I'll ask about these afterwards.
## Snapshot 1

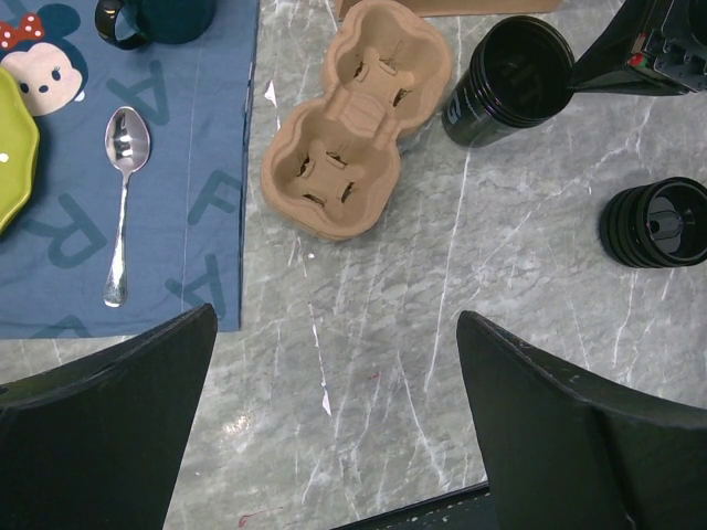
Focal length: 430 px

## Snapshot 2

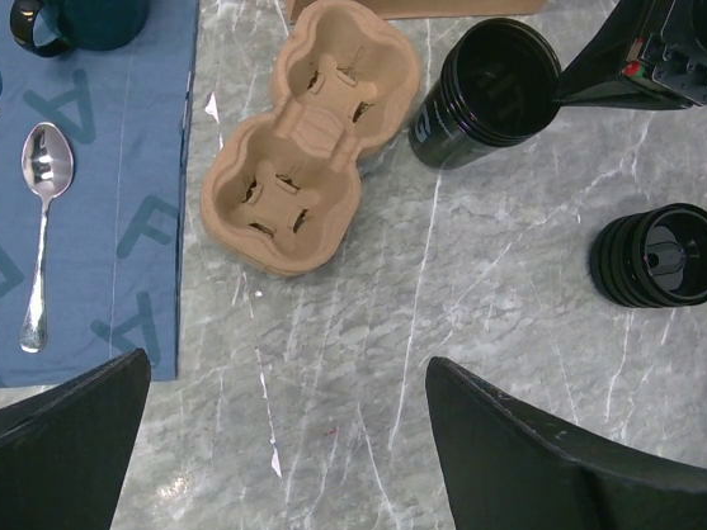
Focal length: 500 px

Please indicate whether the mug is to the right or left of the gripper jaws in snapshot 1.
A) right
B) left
B)
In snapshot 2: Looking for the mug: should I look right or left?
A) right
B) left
B)
